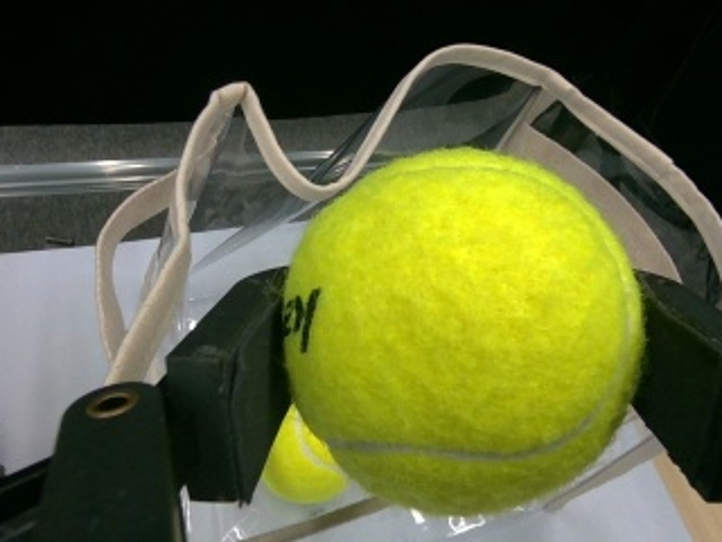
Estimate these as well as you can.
Q1. Which side of the yellow tennis ball seen at (x=305, y=479) is the fuzzy yellow-green tennis ball seen at (x=463, y=342) on, right or left?
A1. right

Q2. When a scanner sweeps this picture from top to bottom, does it reach the yellow tennis ball seen at (x=305, y=479) earlier than the fuzzy yellow-green tennis ball seen at (x=463, y=342)?
A2. no

Q3. If the fuzzy yellow-green tennis ball seen at (x=463, y=342) were shoved straight toward the yellow tennis ball seen at (x=305, y=479), which way would it slide in the camera's view, left or right?
A3. left

